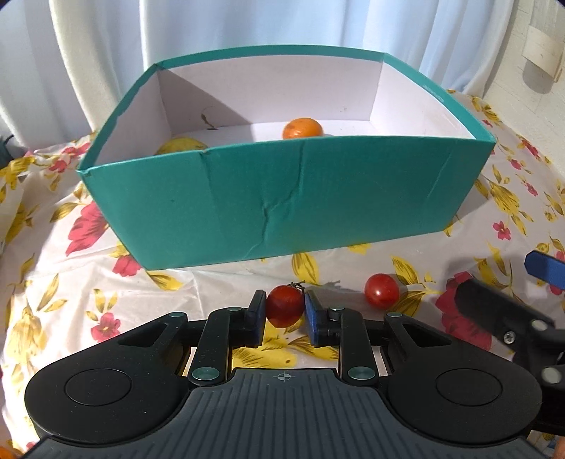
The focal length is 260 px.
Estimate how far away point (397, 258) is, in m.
0.21
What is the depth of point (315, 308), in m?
0.11
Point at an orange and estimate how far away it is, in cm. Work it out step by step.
Position in the image: (301, 126)
Edges: (283, 129), (321, 126)
Apparent size = sqrt((321 - 283)^2 + (129 - 126)^2) = 38 px
Real size: about 4.1 cm
Depth = focal length * real size / apparent size = 260 * 4.1 / 38 = 28.1 cm
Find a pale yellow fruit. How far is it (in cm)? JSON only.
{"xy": [183, 144], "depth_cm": 21.0}
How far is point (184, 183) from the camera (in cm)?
13.2
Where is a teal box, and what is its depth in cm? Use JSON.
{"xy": [401, 153], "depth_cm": 14.0}
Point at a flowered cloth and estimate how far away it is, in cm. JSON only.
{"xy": [73, 289], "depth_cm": 18.4}
